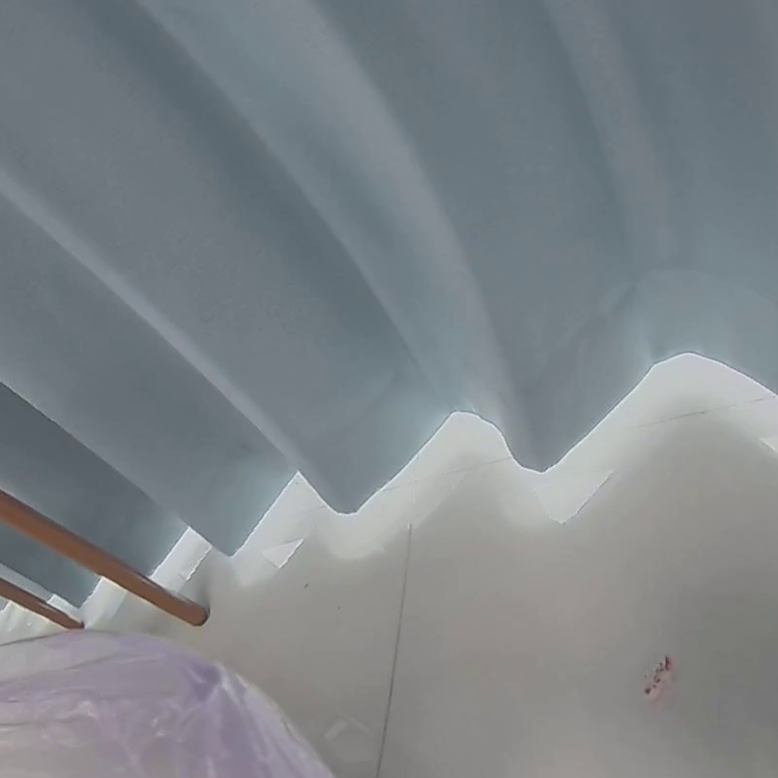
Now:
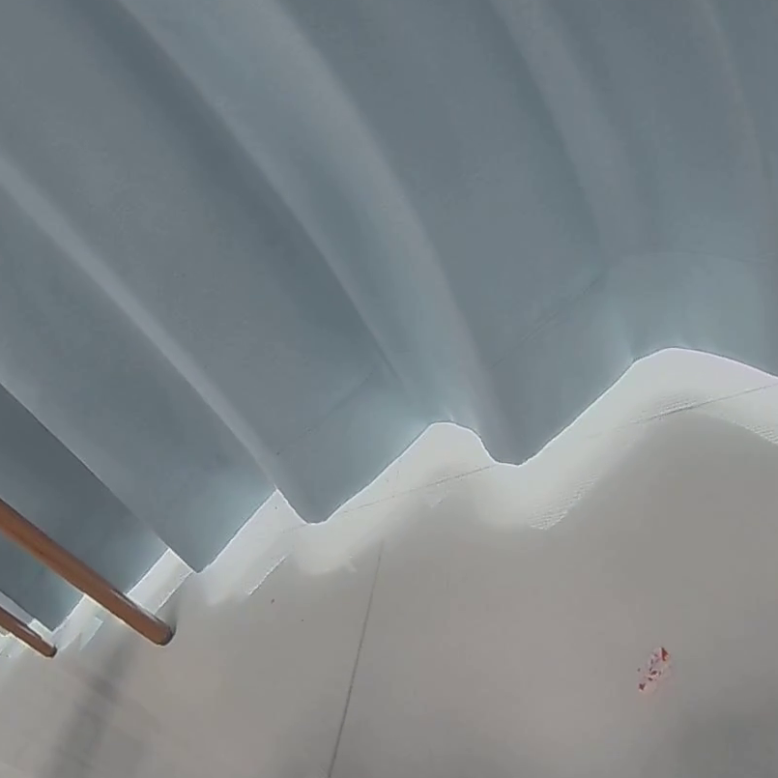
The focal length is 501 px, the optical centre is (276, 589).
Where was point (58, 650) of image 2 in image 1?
[84, 625]
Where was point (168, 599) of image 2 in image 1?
[193, 574]
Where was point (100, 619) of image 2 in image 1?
[125, 596]
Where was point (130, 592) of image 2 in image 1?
[156, 573]
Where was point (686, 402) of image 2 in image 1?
[699, 404]
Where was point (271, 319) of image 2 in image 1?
[301, 328]
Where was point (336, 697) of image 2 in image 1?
[379, 685]
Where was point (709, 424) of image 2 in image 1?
[720, 431]
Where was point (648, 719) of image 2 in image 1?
[653, 719]
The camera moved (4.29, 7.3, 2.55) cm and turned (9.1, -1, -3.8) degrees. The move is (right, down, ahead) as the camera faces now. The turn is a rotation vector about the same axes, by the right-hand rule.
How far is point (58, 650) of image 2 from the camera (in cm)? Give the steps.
In image 1: (84, 625)
Lens distortion: too large to triangulate
Depth by eye ~ 83.3 cm
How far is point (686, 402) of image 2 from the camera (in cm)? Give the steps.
In image 1: (699, 404)
Lens distortion: too large to triangulate
Depth by eye ~ 32.4 cm
